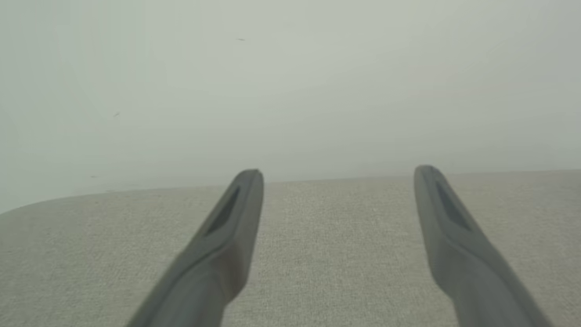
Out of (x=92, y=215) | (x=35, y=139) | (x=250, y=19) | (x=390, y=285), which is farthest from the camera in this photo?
(x=35, y=139)

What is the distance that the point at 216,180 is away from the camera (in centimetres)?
72.5

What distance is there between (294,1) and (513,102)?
0.43 m

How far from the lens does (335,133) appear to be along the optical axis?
67.7 centimetres

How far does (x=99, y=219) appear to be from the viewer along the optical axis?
468 millimetres

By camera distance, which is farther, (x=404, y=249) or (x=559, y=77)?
(x=559, y=77)

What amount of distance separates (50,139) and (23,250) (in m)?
0.34

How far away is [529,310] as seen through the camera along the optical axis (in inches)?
2.30

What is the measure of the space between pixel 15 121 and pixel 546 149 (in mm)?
949

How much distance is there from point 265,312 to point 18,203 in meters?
0.66

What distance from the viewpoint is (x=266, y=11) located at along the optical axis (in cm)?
59.9

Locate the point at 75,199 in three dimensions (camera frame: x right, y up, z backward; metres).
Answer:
(-0.272, -0.046, -0.545)

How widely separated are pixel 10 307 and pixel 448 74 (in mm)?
629

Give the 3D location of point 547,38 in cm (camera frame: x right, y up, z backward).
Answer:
(44.4, 21.7, -59.1)

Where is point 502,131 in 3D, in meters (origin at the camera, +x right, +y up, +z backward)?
(0.398, 0.060, -0.666)

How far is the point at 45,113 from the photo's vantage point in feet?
2.26

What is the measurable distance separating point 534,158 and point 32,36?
0.89 meters

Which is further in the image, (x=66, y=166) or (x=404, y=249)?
(x=66, y=166)

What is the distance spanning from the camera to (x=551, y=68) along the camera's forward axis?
0.61m

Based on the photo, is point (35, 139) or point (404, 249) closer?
point (404, 249)

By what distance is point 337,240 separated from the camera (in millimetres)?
378

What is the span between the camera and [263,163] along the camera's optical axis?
0.70 metres

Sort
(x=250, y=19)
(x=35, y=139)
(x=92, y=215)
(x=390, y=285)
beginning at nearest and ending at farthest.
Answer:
1. (x=390, y=285)
2. (x=92, y=215)
3. (x=250, y=19)
4. (x=35, y=139)
